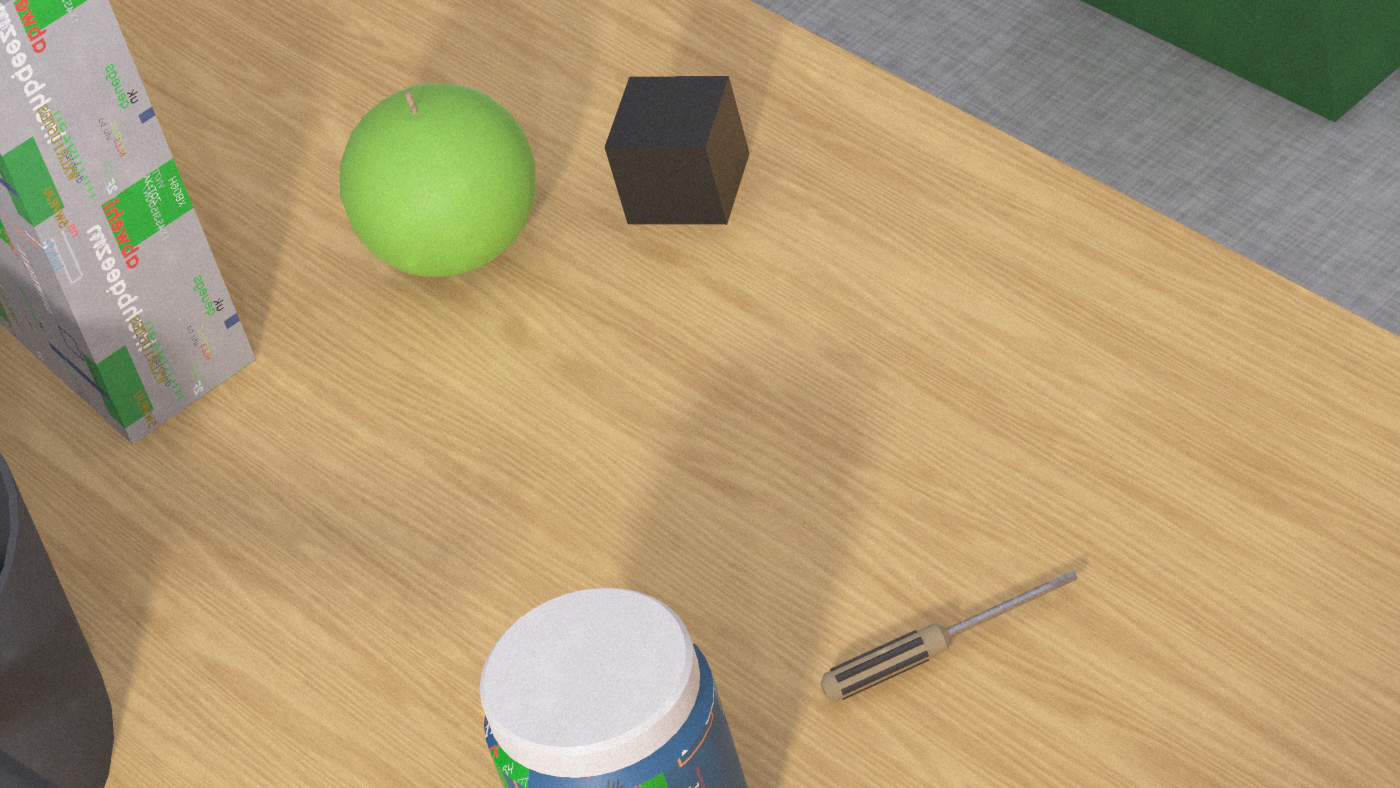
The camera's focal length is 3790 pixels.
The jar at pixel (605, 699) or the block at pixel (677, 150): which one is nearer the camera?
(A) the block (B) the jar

(B)

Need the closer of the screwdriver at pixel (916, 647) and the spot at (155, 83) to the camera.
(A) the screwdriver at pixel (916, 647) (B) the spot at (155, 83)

(A)

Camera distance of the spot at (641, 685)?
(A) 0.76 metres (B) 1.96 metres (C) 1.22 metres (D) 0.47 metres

(C)

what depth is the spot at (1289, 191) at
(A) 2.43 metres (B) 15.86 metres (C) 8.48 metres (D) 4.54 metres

(A)

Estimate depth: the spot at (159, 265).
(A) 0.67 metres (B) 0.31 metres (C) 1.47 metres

(C)

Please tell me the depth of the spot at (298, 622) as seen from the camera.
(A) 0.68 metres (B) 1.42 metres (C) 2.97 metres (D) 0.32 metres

(B)

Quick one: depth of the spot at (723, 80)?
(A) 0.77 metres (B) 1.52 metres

(B)

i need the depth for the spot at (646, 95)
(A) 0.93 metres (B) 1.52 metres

(B)

